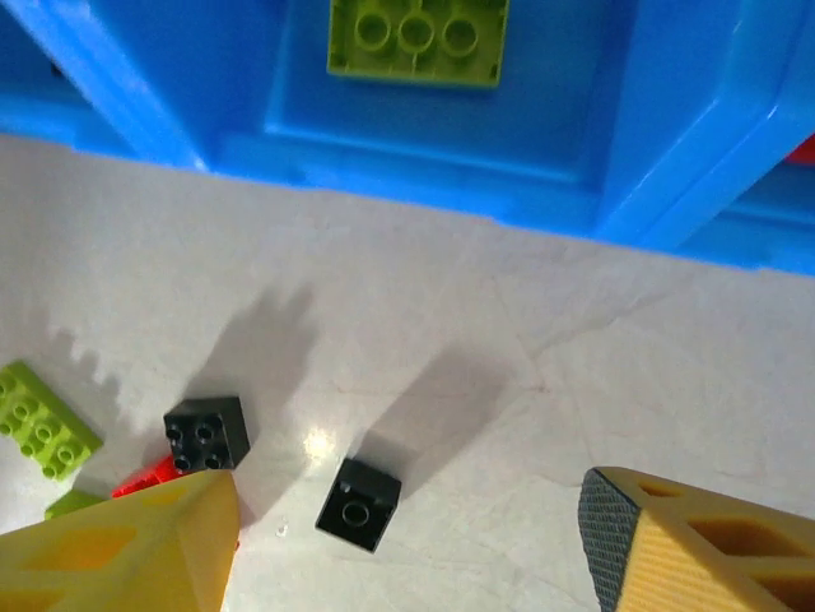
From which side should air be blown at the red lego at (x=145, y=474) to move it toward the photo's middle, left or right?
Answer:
left
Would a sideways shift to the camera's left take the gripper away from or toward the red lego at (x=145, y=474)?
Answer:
toward
